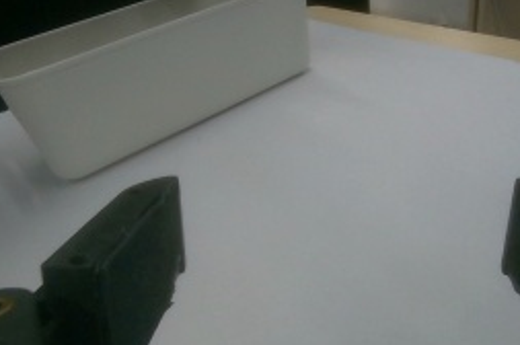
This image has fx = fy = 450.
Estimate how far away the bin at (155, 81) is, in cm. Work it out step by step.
Actual size ≈ 25.6 cm
Edges: (17, 119), (306, 26)
Size in pixels = √((306 - 17)² + (119 - 26)²) = 304 px
Distance = focal length × actual size / size in pixels = 450 × 25.6 / 304 = 37.9 cm
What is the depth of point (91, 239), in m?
0.070
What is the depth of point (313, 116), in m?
0.388
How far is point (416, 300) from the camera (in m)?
0.225
